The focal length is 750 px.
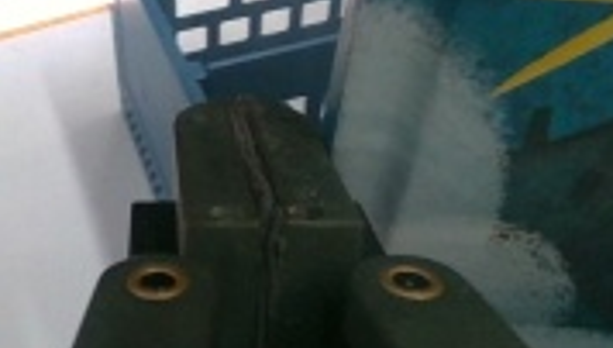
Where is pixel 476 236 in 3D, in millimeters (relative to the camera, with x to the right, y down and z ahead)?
(22, 8, 106)

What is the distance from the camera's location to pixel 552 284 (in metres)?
0.107

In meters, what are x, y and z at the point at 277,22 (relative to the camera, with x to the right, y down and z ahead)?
(-0.012, -0.060, 0.295)

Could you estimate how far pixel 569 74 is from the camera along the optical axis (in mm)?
94

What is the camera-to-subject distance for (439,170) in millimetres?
98

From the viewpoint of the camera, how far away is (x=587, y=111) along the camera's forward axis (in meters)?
0.098

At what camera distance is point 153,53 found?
8.01 inches

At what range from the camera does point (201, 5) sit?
271 mm

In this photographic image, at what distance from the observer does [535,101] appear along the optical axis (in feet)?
0.316

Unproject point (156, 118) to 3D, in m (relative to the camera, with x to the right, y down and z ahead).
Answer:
(-0.046, -0.017, 0.225)

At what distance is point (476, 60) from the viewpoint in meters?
0.092

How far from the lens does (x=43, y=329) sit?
0.230 m

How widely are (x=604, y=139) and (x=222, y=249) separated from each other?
0.170ft
